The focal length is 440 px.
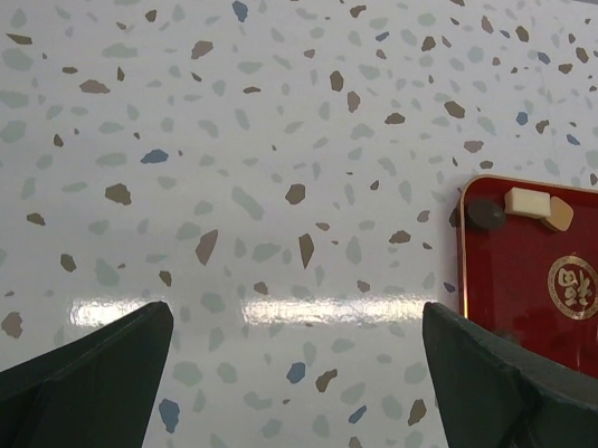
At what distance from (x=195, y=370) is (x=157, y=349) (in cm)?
17.6

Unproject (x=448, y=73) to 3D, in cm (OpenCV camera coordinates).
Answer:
(14.1, -14.2, 40.7)

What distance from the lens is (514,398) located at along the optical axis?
0.08 meters

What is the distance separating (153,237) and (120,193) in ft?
0.13

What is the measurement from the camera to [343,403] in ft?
1.01

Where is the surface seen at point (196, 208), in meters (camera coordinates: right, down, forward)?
(-0.076, -0.011, 0.330)

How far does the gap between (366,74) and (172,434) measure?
325mm

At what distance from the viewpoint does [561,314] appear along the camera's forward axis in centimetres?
35.5

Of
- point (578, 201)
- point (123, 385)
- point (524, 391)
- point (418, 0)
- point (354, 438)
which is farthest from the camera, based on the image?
point (418, 0)

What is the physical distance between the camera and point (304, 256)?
334 millimetres

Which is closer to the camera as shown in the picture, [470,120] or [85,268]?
[85,268]

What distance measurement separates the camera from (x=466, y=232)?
361 mm

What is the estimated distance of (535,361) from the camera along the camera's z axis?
8.9cm

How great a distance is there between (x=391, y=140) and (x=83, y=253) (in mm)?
257

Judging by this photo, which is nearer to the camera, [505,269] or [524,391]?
[524,391]

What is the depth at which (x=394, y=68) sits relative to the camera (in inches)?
15.67

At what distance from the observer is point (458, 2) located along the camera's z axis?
435mm

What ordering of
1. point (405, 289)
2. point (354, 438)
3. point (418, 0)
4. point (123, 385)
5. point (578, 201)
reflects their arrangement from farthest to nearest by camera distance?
point (418, 0) > point (578, 201) > point (405, 289) > point (354, 438) > point (123, 385)

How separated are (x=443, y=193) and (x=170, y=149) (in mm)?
226

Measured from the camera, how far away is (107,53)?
0.35 m

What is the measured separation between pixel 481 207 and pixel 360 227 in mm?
101

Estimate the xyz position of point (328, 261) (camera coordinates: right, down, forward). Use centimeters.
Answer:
(2.3, 2.9, 33.5)
